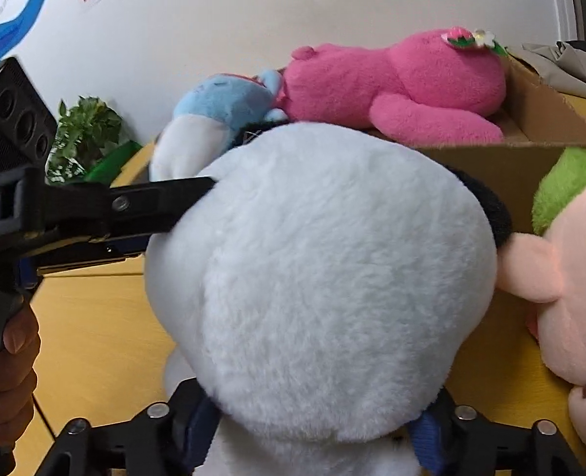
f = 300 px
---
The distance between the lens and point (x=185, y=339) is eighty-eight millimetres.
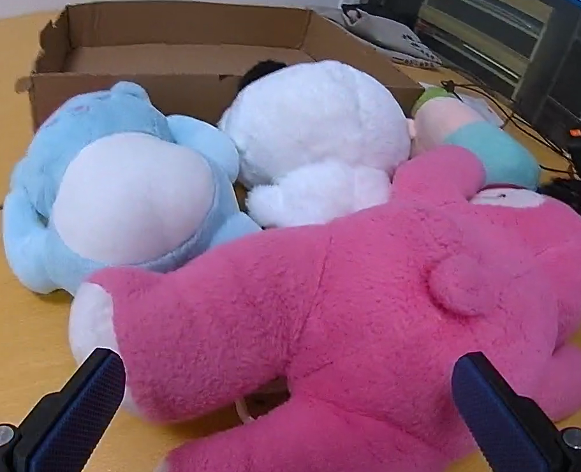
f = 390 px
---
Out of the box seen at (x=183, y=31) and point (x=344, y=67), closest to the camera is point (x=344, y=67).
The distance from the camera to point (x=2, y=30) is six hundred fifty-five millimetres.
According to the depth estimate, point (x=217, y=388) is one hundred fifty-one millimetres from the camera.
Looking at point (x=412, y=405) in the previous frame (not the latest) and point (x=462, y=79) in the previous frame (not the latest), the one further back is point (x=462, y=79) in the previous frame (not the latest).
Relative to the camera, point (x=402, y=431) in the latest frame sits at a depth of one hundred forty-eight millimetres.
